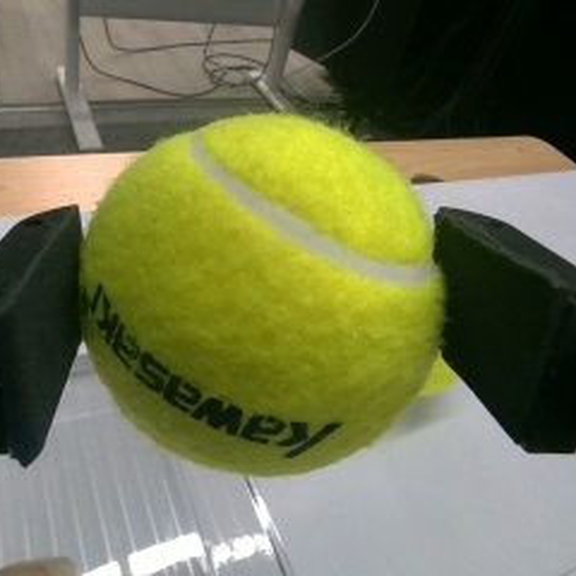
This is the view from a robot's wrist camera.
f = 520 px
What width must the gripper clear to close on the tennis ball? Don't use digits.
seven centimetres
